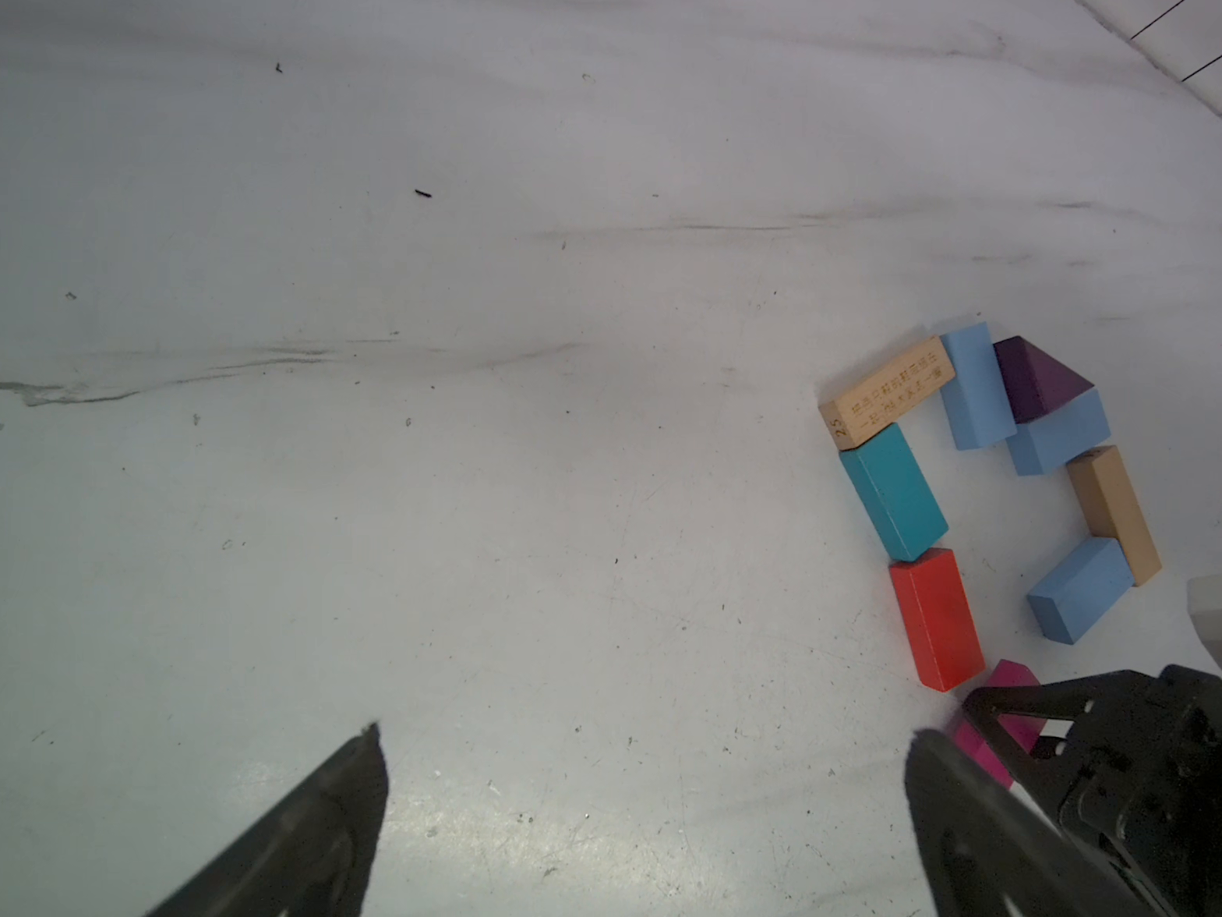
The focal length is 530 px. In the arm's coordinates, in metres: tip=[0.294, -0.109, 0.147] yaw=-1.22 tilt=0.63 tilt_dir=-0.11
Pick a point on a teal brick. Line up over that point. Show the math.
Teal brick: pixel (884, 469)
Where the gripper would land: (522, 611)
Offset right in the image ~ 0.172 m
Offset up in the image ~ 0.057 m
Image right, in the arm's axes = (cos(yaw), sin(yaw)) = (cos(-1.22), sin(-1.22)) = (0.344, -0.939)
Image up, in the arm's axes = (-sin(yaw), cos(yaw)) = (0.939, 0.344)
Move = offset right * image right + offset up * image up = 0.172 * (0.344, -0.939) + 0.057 * (0.939, 0.344) = (0.113, -0.142) m
Target = tip + move = (0.294, -0.109) + (0.113, -0.142) = (0.407, -0.251) m
Length of the move = sqrt(0.113**2 + (-0.142)**2) = 0.181 m
Lined up before the move (within 0.02 m)? 0.181 >= 0.02, so no
